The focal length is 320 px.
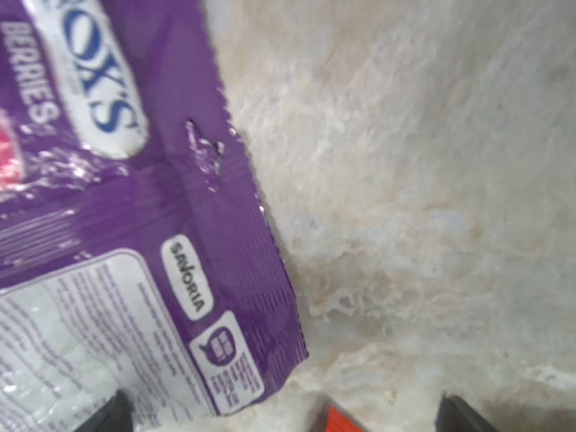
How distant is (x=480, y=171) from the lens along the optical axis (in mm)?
104

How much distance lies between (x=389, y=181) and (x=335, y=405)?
8.0cm

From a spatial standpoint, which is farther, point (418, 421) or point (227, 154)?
point (418, 421)

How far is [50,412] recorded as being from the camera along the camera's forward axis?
8.4cm

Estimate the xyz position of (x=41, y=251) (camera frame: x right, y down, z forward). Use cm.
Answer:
(-5.6, 0.8, 7.2)

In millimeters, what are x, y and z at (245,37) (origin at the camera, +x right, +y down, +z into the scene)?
(-12, -46, 90)

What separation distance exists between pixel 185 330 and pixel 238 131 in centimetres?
5.6

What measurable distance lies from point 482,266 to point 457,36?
0.230 ft

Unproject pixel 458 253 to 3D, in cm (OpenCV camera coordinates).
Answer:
(5.9, 1.3, 10.9)

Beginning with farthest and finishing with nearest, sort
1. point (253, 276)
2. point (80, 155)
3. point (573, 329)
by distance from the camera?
1. point (573, 329)
2. point (253, 276)
3. point (80, 155)

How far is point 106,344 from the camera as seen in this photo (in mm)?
82

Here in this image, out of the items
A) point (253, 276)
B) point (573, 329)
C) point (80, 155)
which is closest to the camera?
point (80, 155)

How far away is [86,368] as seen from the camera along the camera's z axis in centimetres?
8.3

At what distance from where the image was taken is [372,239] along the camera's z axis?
10.5 cm

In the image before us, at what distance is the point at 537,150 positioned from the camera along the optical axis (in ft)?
0.34

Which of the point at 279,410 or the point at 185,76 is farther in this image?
the point at 279,410

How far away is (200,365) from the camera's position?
0.09 meters

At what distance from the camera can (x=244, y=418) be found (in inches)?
4.50

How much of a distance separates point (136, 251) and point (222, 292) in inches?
1.03

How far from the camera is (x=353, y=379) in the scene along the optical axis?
0.378 feet

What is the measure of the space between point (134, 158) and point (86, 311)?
38 millimetres

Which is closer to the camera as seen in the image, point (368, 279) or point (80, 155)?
point (80, 155)
